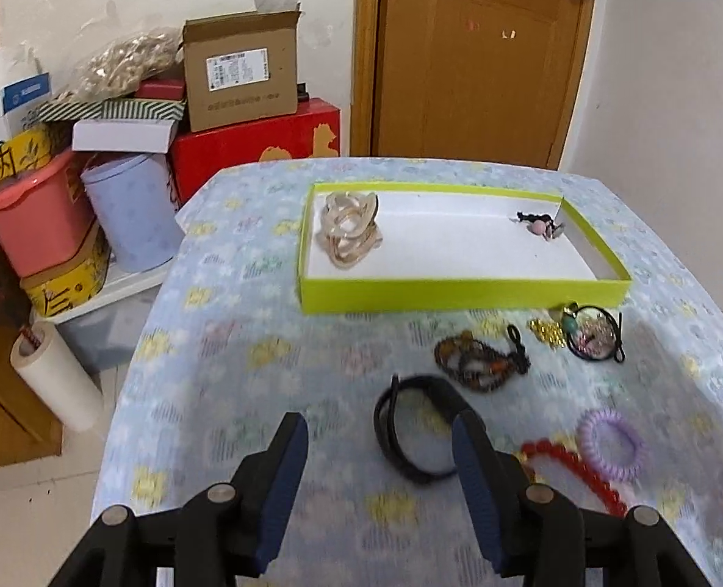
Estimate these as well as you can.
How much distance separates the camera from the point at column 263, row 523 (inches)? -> 2.7 in
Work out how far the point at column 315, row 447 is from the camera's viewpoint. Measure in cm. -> 19.1 cm
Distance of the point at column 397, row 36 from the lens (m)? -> 0.828 m
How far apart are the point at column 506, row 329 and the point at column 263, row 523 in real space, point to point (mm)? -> 232 mm
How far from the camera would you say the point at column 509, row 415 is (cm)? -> 20.6 cm
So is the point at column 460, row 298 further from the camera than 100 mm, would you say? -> yep
